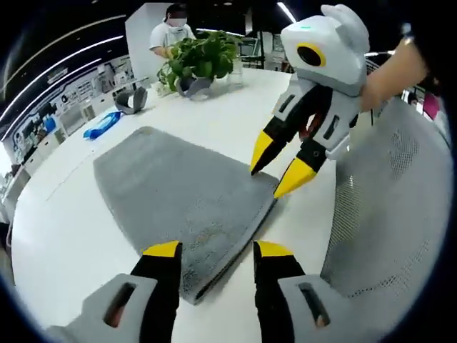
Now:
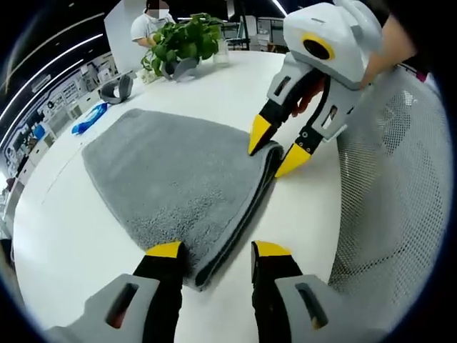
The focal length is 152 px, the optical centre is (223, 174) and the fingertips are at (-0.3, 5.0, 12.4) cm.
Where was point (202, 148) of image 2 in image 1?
[211, 179]
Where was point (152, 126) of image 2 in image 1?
[162, 147]
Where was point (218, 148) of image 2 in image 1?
[225, 180]
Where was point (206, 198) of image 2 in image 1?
[208, 228]
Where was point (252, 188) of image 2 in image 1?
[254, 220]
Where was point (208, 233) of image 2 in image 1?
[208, 258]
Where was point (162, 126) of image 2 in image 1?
[172, 150]
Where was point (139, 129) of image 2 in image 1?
[150, 149]
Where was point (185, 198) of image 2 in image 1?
[189, 224]
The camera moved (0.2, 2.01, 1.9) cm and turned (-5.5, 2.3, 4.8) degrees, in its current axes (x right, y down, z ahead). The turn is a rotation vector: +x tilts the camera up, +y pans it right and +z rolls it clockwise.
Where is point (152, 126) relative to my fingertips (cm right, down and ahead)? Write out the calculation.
Match in image 1: (162, 147)
Lens distortion: too large to triangulate
Estimated depth ≈ 23.1 cm
Right of the camera ≈ -12.2 cm
Down from the camera ≈ -8.3 cm
Offset = (right, down, depth) − fingertips = (-12.2, -8.3, 23.1) − (-0.3, 5.0, 12.4) = (-11.9, -13.3, 10.7) cm
If I closed now, would that point be between the fingertips? no
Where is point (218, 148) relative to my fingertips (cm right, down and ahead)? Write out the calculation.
Match in image 1: (225, 180)
Lens distortion: too large to triangulate
Estimated depth ≈ 18.8 cm
Right of the camera = (x − centre x) × depth / focal length = (218 − 223) × 18.8 / 152 = -0.6 cm
Down from the camera = (y − centre y) × depth / focal length = (148 − 174) × 18.8 / 152 = -3.2 cm
Offset = (right, down, depth) − fingertips = (-0.6, -3.2, 18.8) − (-0.3, 5.0, 12.4) = (-0.3, -8.2, 6.4) cm
If I closed now, would that point be between the fingertips? no
